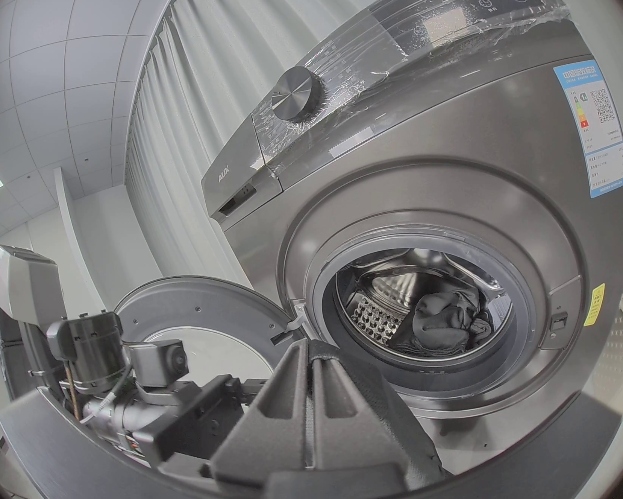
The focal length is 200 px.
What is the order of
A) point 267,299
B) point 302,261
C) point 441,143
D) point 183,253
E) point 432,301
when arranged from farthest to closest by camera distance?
point 183,253 → point 432,301 → point 267,299 → point 302,261 → point 441,143

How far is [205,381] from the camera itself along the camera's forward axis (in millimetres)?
303

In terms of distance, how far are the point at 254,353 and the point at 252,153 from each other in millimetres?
331

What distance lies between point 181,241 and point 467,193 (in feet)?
7.68

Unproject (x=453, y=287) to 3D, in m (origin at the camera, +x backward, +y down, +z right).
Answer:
(-0.451, 0.104, 0.376)

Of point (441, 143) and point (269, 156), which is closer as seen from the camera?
point (441, 143)

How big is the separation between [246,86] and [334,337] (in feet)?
3.58

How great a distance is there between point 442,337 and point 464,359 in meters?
0.08

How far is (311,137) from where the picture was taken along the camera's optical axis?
0.19 m

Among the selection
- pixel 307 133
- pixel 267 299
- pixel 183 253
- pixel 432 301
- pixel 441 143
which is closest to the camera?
pixel 441 143

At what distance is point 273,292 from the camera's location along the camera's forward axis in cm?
37.7

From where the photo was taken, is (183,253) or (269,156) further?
(183,253)

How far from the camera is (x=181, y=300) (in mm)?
284

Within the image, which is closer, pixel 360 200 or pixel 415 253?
pixel 360 200

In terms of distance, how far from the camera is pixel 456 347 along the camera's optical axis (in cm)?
33.4

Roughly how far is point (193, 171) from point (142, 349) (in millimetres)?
1516

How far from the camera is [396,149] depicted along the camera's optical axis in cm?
15.4

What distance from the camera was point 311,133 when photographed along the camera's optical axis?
0.601ft

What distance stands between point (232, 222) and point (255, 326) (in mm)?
194

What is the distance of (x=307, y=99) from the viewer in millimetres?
155

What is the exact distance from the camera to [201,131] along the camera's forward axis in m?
1.00

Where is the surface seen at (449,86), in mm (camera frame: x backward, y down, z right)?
(-104, -126, 110)

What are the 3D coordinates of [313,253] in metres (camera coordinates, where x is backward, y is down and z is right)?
(-0.284, 0.005, 0.002)
